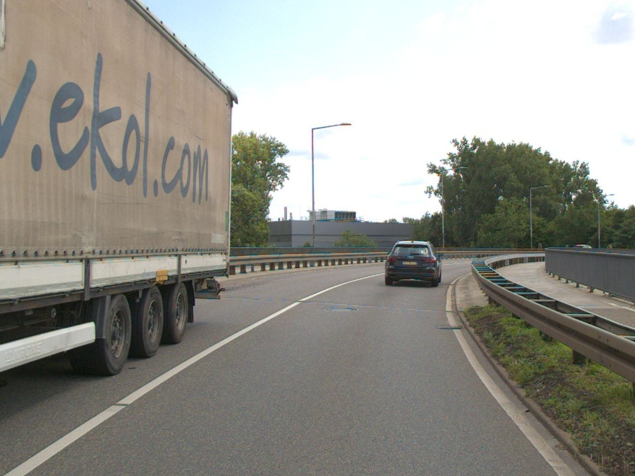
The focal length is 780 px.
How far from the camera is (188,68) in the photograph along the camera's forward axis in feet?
36.7

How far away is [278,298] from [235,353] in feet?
29.9

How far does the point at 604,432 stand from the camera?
5847 mm

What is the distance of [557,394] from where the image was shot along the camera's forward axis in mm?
7206

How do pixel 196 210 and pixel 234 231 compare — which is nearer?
pixel 196 210

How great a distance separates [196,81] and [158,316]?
3473 millimetres

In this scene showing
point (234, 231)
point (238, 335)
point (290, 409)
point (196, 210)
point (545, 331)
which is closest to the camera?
point (290, 409)

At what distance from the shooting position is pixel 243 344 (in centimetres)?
1173

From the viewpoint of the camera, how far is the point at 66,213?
6963 mm

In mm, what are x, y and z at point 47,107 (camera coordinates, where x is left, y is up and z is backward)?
(2248, 1044, -6630)

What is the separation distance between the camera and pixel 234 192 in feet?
47.0

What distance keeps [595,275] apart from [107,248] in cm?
1505

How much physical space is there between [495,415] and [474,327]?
250 inches

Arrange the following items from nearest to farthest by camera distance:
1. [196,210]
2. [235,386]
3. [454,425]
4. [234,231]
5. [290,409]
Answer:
[454,425] < [290,409] < [235,386] < [196,210] < [234,231]

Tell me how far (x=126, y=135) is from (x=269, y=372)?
10.1 feet

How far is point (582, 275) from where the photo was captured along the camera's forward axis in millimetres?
21723

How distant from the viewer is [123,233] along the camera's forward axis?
8349 millimetres

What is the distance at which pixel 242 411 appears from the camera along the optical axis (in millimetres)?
7319

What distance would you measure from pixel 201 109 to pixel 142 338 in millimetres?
3879

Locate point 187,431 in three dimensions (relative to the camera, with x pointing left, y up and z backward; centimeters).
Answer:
(108, -153, -654)

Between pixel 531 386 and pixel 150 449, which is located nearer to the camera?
pixel 150 449

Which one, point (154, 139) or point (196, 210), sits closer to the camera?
point (154, 139)

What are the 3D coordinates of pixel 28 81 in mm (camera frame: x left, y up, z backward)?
(2263, 1175, -6247)
